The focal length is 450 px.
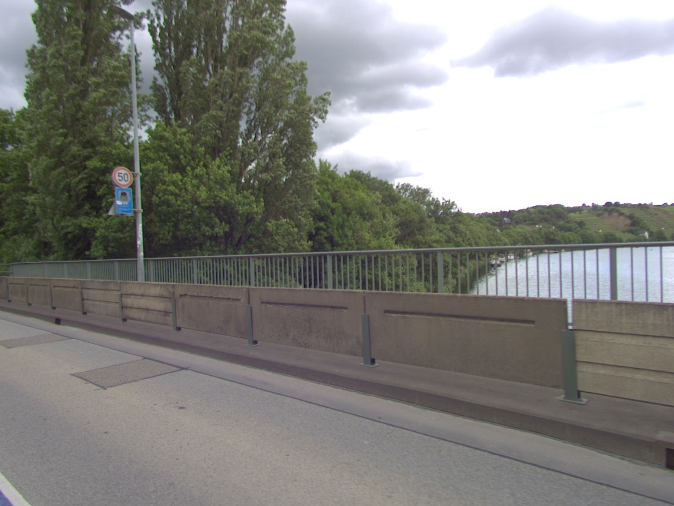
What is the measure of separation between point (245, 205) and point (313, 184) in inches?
230

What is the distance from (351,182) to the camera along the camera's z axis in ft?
205

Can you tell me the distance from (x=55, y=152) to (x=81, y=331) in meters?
20.7

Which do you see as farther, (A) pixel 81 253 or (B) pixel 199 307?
(A) pixel 81 253

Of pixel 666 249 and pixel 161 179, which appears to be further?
pixel 161 179

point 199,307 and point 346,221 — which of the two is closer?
point 199,307

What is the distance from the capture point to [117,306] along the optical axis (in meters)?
9.37

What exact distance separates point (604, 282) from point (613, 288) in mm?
197

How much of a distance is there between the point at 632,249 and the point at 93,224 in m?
25.8

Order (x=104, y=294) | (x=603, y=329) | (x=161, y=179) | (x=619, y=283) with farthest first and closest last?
(x=161, y=179), (x=104, y=294), (x=619, y=283), (x=603, y=329)

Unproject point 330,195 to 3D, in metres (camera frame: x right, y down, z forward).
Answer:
(-0.74, -6.65, 53.83)

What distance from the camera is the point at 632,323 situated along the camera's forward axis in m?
3.46

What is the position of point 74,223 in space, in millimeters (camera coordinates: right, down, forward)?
(-15503, -1730, 26493)

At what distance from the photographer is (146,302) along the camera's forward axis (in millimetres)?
8459

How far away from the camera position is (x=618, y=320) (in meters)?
3.51

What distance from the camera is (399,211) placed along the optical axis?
65.6 m

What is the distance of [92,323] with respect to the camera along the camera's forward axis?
380 inches

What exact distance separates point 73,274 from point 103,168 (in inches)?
397

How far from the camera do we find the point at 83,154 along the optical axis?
2630 centimetres

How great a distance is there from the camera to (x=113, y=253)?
81.0ft

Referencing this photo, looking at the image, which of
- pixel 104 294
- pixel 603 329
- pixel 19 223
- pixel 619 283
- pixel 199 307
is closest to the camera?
pixel 603 329

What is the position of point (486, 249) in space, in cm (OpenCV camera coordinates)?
(226, -5, 688)

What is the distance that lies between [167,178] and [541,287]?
21.9m
